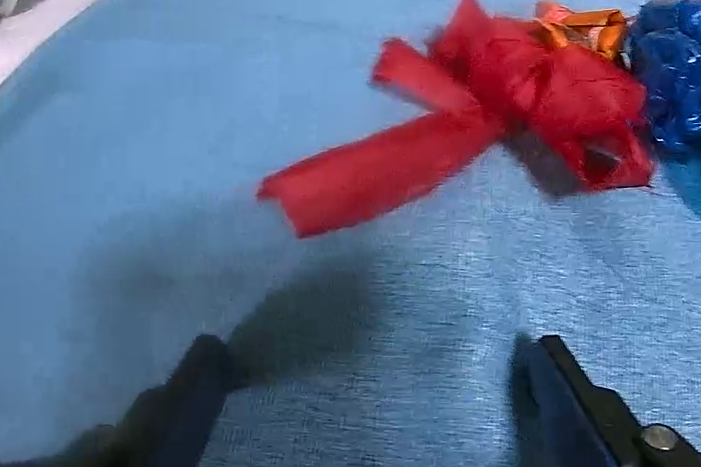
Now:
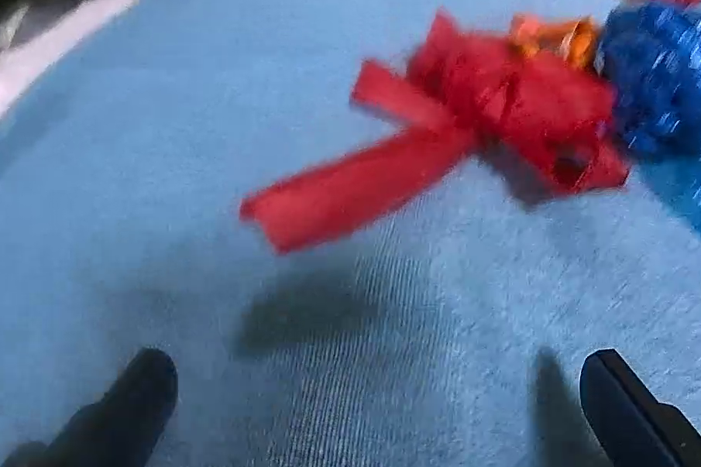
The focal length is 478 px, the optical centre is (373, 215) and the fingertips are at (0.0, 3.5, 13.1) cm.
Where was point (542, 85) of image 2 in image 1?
[573, 77]
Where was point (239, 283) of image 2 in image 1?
[253, 267]
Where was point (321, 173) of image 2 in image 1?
[343, 156]
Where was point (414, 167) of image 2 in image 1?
[439, 154]
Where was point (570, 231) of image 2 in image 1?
[596, 227]
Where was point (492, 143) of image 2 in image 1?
[519, 133]
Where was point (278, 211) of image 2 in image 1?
[297, 193]
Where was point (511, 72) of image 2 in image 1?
[541, 62]
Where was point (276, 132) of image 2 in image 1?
[293, 112]
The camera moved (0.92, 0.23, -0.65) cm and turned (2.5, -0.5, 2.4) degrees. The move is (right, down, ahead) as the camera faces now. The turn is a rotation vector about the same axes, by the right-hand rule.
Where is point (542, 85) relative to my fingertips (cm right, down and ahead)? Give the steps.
In image 1: (573, 77)
Lens distortion: too large to triangulate
Depth by eye: about 16.7 cm
Right of the camera: about 6.4 cm
Down from the camera: about -4.9 cm
From the fingertips = (right, down, depth) - fingertips = (6.4, -4.9, 16.7) - (0.0, 3.5, 13.1) = (6.4, -8.4, 3.6) cm
Between the fingers? no
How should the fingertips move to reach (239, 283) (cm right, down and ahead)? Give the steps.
In image 1: (253, 267)
Lens distortion: too large to triangulate
Depth by eye: about 14.8 cm
Right of the camera: about -4.3 cm
Down from the camera: about 2.2 cm
From the fingertips = (right, down, depth) - fingertips = (-4.3, 2.2, 14.8) - (0.0, 3.5, 13.1) = (-4.3, -1.3, 1.7) cm
Between the fingers? no
